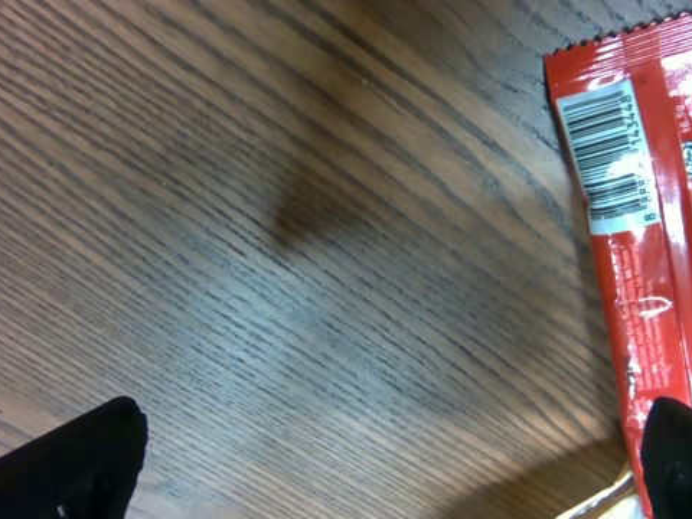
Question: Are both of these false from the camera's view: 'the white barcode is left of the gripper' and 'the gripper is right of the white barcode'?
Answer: Yes

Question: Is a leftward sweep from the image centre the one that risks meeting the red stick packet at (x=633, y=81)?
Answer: No

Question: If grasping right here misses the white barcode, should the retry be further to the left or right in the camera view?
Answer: Right

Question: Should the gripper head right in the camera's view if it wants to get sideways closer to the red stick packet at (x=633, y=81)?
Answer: Yes

